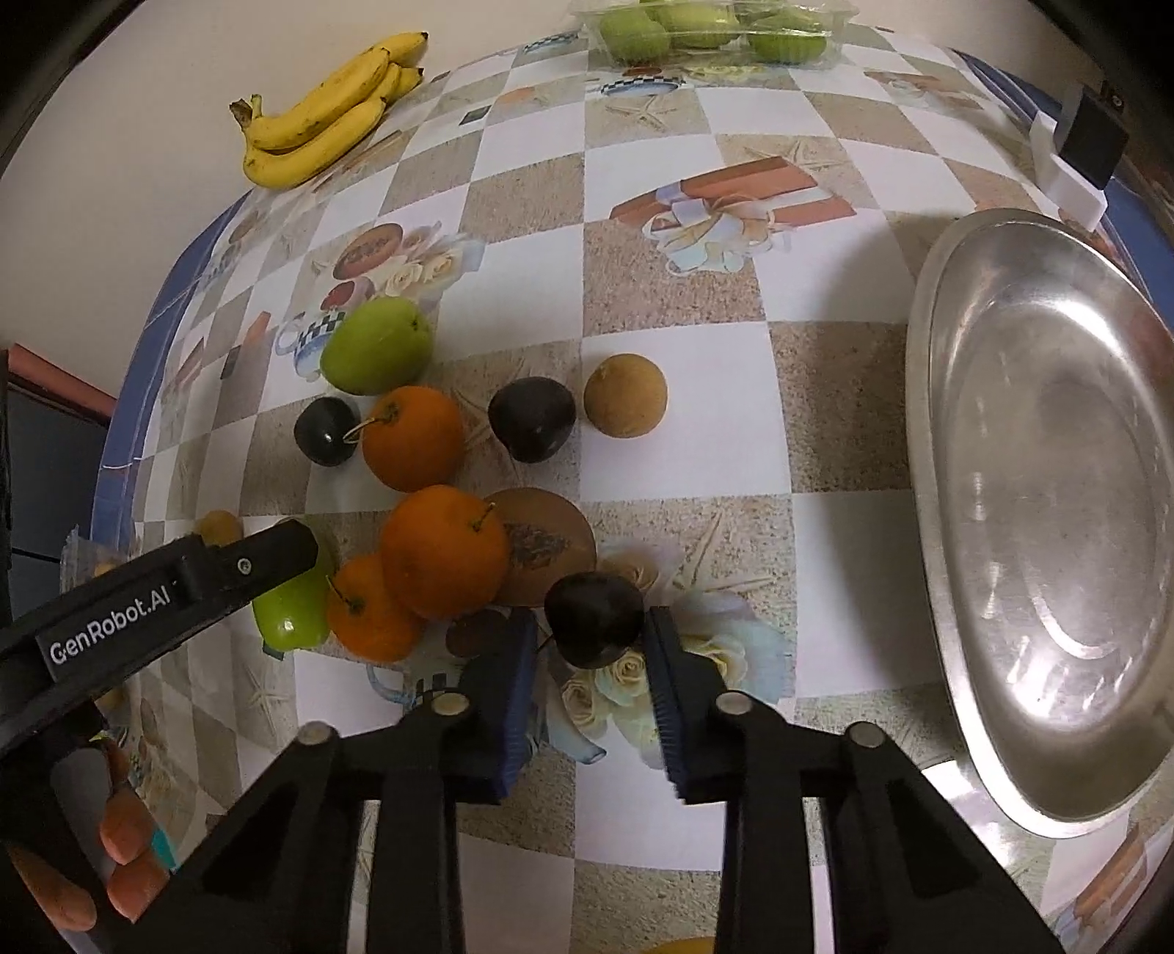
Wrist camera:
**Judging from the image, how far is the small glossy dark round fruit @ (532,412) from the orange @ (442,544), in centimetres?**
5 centimeters

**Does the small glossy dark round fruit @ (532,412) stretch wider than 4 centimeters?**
No

